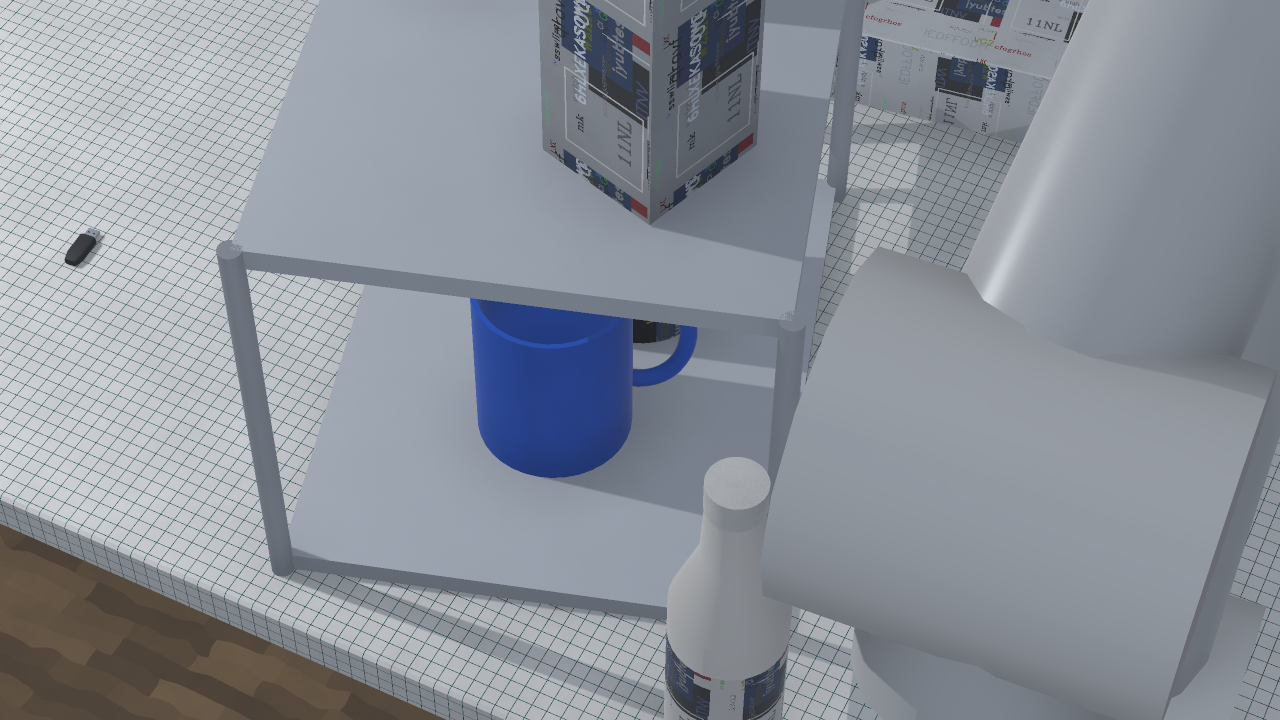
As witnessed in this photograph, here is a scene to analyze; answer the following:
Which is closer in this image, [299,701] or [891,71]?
[891,71]

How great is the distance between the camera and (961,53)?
1.581m

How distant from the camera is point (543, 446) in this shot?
4.606ft

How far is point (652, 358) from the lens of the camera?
4.862 ft

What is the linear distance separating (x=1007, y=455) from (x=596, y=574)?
0.710 meters

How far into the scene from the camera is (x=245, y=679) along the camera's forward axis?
7.243 feet

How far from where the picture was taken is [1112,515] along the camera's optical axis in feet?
2.234

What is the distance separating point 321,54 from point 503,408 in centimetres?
22.5

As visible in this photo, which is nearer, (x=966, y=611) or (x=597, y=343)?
(x=966, y=611)

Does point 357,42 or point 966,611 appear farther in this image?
point 357,42

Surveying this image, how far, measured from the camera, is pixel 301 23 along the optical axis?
1.682 meters

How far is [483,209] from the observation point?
4.006ft

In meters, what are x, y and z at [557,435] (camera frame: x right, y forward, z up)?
(-0.045, 1.396, -0.041)

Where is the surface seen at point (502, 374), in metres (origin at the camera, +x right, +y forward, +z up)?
(-0.074, 1.370, -0.008)

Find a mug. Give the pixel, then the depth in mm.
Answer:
(558,385), 1364 mm

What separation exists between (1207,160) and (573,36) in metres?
0.503

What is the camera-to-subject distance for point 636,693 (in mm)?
1349

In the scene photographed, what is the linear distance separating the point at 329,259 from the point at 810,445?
0.537m
